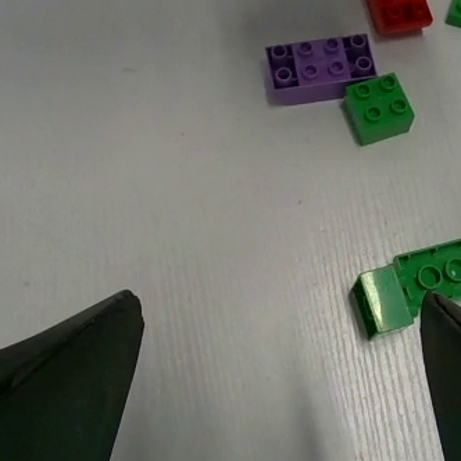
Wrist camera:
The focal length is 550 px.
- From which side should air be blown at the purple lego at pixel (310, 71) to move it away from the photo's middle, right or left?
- left
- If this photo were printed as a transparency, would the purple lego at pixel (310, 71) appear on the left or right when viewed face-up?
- right
